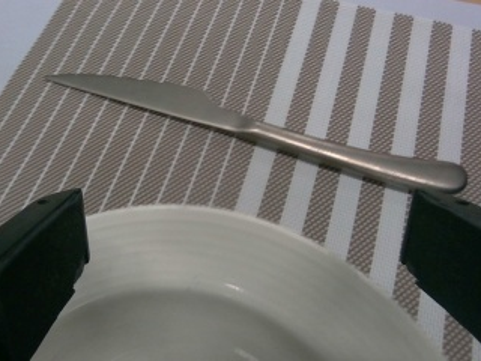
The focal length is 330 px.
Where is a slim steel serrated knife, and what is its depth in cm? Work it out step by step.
Position in the image: (176, 101)
Endpoints: (74, 74), (463, 185)
Apparent span = sqrt((463 - 74)**2 + (185 - 74)**2) = 405 px
Physical span ~ 21.7 cm
Depth = focal length * physical span / apparent span = 330 * 21.7 / 405 = 17.7 cm
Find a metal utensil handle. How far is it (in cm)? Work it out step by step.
Position in the image: (414, 173)
Endpoints: (238, 134), (464, 182)
Apparent span = sqrt((464 - 238)**2 + (182 - 134)**2) = 231 px
Physical span ~ 11.3 cm
Depth = focal length * physical span / apparent span = 330 * 11.3 / 231 = 16.1 cm
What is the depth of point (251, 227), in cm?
12.1
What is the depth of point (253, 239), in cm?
12.1
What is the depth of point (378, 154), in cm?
16.3
